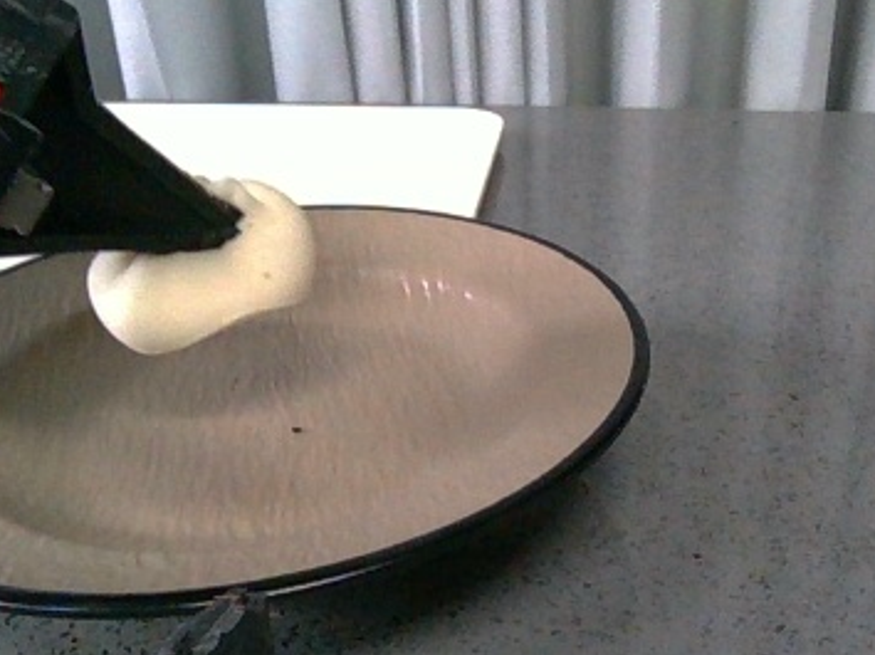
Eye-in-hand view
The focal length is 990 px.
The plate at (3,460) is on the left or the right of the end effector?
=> left
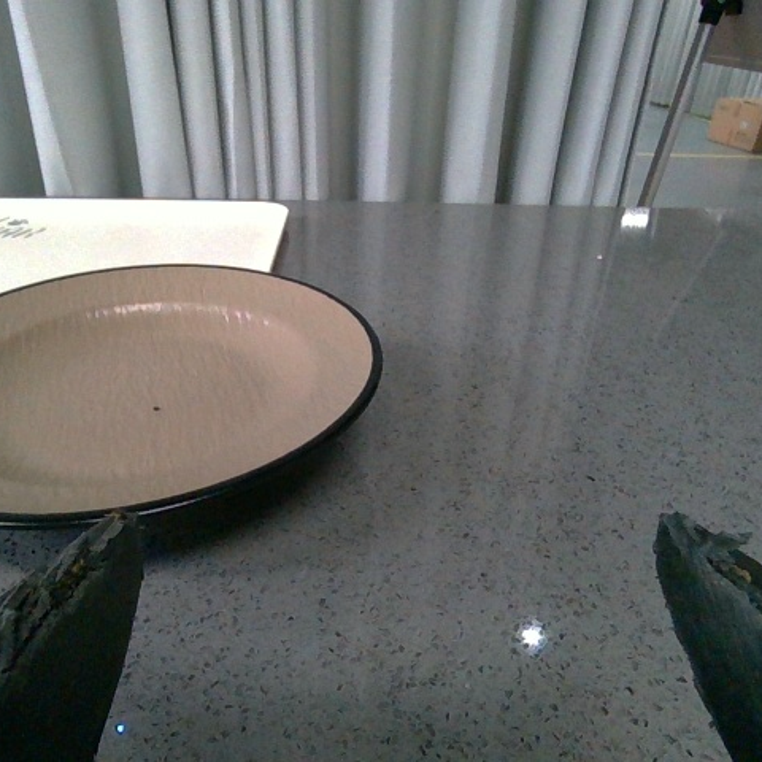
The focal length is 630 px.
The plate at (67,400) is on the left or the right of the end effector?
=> left
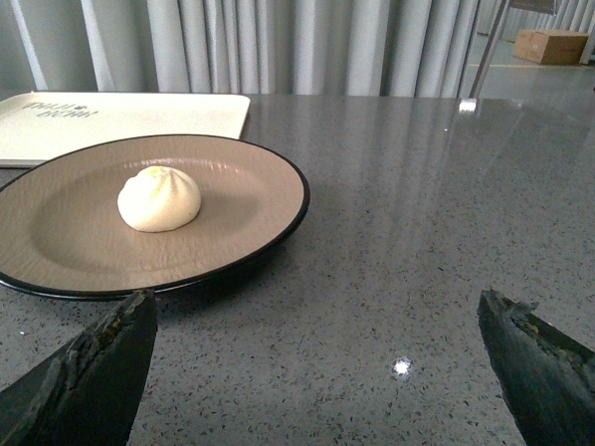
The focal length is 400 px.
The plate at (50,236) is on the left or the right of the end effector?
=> left
